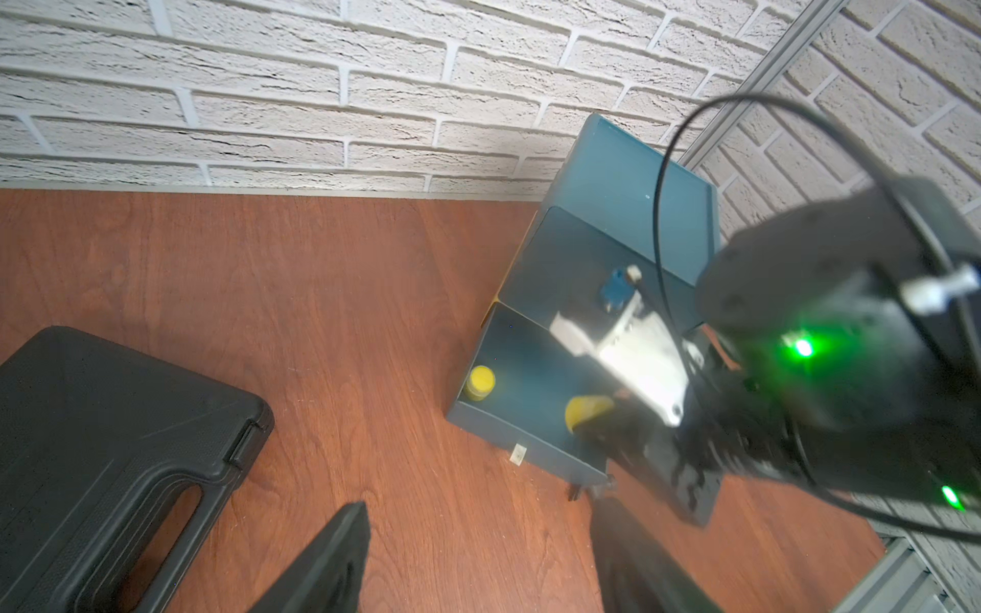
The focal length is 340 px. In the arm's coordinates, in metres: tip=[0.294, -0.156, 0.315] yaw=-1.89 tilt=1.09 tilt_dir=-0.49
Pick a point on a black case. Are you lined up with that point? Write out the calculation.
Black case: at (105, 450)
Going straight down, the gripper lands at: (387, 547)
Gap right in the picture ≈ -0.222 m
Gap up in the picture ≈ 0.055 m
Picture right, in the arm's axes = (cos(yaw), sin(yaw)) = (cos(-1.89), sin(-1.89)) = (-0.314, -0.949)
Picture up, in the arm's axes = (-sin(yaw), cos(yaw)) = (0.949, -0.314)
Move = gap right × picture right + gap up × picture up = -0.222 × (-0.314, -0.949) + 0.055 × (0.949, -0.314) = (0.122, 0.193) m
Goal = tip + move = (0.294, -0.156) + (0.122, 0.193) = (0.416, 0.037) m
Length of the move = √(0.122² + 0.193²) = 0.228 m
Lined up (within 0.02 m)? 0.228 ≥ 0.02, so no
